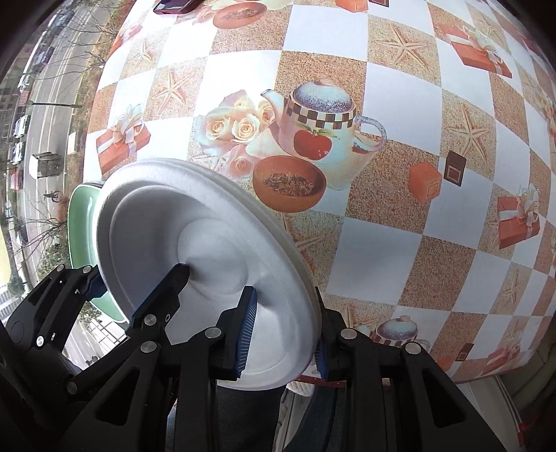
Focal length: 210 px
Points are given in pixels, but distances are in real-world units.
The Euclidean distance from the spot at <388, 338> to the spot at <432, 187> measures 12.4 centimeters.
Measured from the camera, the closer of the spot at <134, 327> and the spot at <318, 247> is the spot at <134, 327>.
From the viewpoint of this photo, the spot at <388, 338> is 15.0 centimeters away.
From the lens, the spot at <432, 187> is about 11.5 centimeters away.
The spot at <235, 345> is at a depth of 7.3 centimeters.
